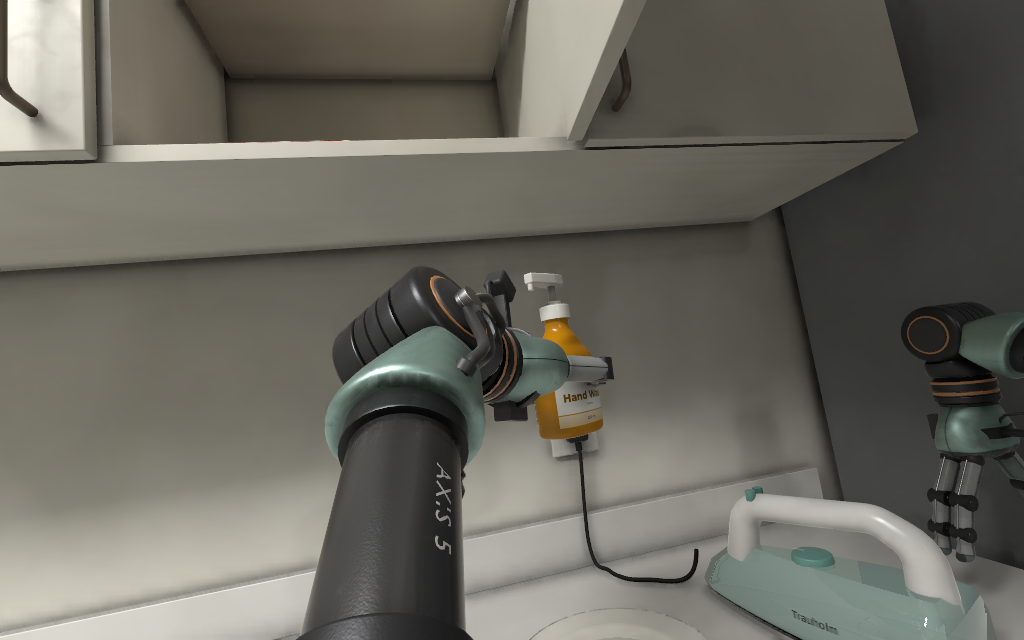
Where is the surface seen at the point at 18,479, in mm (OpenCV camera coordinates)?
(-682, 220, 641)

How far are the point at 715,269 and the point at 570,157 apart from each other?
49.5 cm

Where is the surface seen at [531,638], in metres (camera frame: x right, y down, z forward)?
(0.023, 0.372, 0.542)

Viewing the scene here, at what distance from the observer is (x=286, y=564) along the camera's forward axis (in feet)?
2.264

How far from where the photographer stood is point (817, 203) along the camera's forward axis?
86.9cm

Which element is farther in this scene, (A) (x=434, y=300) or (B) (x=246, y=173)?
(B) (x=246, y=173)

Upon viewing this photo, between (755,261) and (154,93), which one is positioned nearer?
(154,93)

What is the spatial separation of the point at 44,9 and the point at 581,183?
576mm

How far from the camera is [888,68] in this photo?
63.1cm

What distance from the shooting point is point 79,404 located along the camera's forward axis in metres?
0.669

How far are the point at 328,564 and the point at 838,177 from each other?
98.7 cm

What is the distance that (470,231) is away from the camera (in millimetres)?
775

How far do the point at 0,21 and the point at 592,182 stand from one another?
1.955 feet

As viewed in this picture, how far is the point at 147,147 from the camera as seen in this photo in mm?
448

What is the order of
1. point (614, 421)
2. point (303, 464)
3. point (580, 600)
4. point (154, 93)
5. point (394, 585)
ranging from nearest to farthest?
point (394, 585) < point (154, 93) < point (580, 600) < point (303, 464) < point (614, 421)

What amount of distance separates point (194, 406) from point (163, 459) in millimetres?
83

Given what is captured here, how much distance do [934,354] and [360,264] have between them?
0.802m

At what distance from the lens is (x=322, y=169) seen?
0.505m

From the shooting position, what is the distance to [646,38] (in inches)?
21.99

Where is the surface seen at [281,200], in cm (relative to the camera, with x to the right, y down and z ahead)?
(-28.1, -14.6, 56.6)

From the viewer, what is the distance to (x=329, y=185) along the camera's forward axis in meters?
0.544

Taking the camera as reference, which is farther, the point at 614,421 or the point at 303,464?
the point at 614,421

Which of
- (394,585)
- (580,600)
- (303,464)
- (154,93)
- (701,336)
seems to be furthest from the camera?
(701,336)
